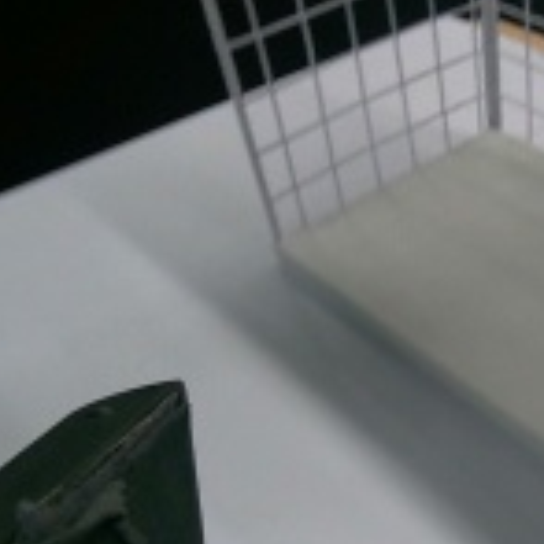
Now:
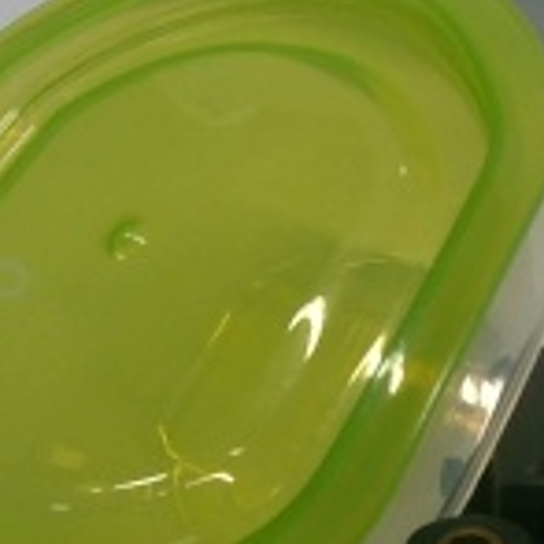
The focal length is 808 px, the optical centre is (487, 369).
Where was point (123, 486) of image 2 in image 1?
out of view
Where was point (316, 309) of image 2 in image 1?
out of view
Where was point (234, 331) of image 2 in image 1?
out of view
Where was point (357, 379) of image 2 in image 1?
out of view
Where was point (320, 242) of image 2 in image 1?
out of view
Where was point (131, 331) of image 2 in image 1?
out of view
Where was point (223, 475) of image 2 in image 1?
out of view
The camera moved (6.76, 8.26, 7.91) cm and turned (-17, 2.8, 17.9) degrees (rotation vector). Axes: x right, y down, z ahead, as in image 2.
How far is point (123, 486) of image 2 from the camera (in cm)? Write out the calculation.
Same point in image 1: out of view, so can't triangulate
Depth ≈ 15.3 cm
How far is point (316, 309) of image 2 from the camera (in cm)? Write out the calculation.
Same point in image 1: out of view, so can't triangulate
Depth ≈ 16.3 cm
